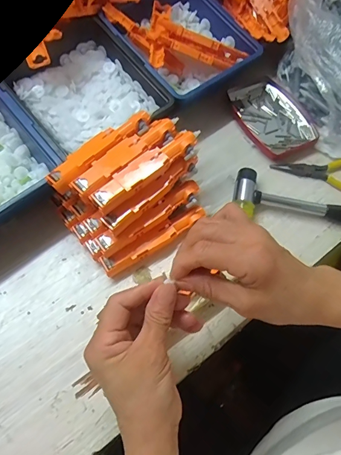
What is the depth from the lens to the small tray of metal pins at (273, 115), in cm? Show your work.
Edge pixels: (245, 86), (296, 154)
Real size parallel to the image plane: about 11.0 cm
Size in the image = sqrt((296 - 245)^2 + (154 - 86)^2) = 85 px
Focal length: about 360 px
Depth = focal length * real size / size in the image = 360 * 11.0 / 85 = 46.6 cm
